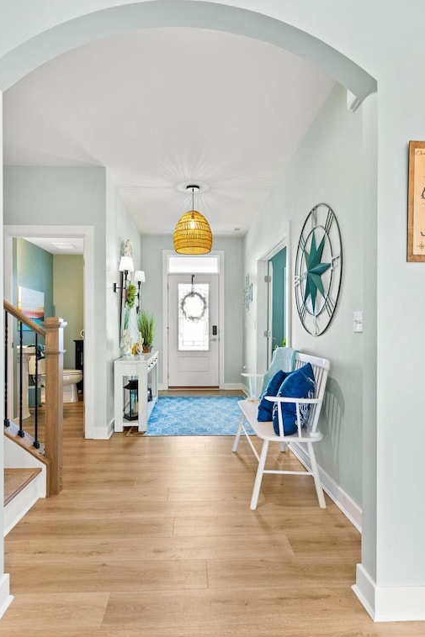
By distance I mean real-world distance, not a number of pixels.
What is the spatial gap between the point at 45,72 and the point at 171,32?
868 mm

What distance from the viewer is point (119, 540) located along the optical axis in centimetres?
218

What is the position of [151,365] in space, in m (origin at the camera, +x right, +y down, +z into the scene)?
(-0.72, 0.56, 4.95)

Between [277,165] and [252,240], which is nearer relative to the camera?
[277,165]

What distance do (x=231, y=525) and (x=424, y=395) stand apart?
1.32m

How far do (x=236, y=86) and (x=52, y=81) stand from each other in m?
1.17

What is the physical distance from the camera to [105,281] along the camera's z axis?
4.24 metres

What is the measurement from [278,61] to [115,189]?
266 cm

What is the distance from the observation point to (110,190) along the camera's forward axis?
446 centimetres

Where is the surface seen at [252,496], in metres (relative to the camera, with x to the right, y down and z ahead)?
(0.25, 1.14, 2.72)

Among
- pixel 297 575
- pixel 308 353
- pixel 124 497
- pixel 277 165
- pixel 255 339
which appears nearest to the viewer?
pixel 297 575

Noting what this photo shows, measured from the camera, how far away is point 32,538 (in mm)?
2213

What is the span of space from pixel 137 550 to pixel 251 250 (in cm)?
485

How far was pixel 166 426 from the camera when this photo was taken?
4647 millimetres

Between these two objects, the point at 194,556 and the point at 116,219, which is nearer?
the point at 194,556

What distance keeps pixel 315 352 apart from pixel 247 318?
3.60 metres

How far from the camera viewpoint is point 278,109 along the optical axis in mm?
3094

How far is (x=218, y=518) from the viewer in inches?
96.2

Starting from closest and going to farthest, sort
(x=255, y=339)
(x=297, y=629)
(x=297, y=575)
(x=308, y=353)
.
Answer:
(x=297, y=629)
(x=297, y=575)
(x=308, y=353)
(x=255, y=339)

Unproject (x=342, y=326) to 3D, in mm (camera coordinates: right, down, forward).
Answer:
(802, 50, 2652)

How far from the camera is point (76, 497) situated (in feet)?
9.08

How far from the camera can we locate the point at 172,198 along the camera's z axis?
5.17m

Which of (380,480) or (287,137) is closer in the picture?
(380,480)
